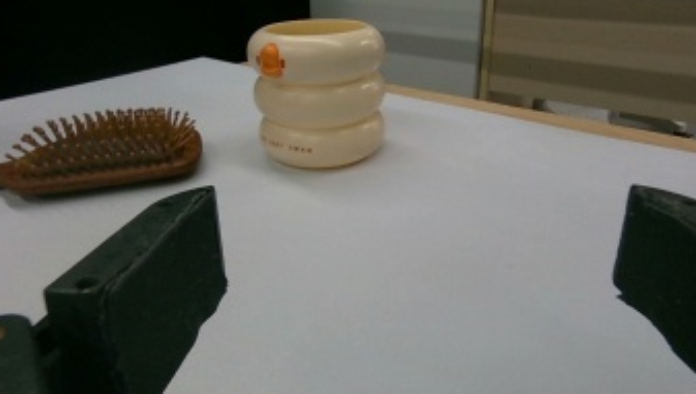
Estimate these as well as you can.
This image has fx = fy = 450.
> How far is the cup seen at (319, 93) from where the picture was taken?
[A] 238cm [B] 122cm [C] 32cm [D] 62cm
C
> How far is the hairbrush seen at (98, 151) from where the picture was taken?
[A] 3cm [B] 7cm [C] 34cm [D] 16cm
C
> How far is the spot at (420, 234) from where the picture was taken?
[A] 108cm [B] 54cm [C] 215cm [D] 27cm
D
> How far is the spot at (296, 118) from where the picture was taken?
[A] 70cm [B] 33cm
B
